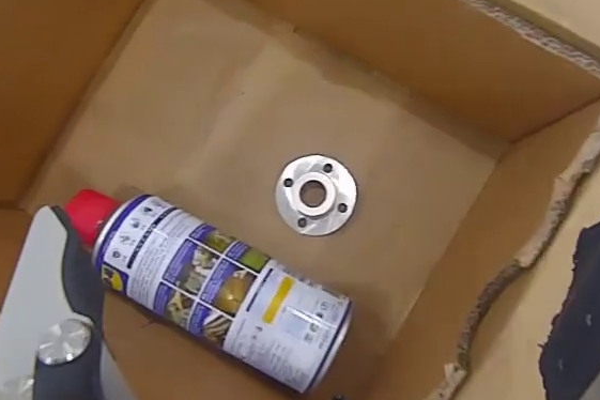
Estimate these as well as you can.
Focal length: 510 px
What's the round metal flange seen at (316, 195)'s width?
5.8 centimetres.

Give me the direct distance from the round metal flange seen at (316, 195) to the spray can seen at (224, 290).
9.7 centimetres.

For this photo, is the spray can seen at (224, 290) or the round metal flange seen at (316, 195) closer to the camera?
The spray can.

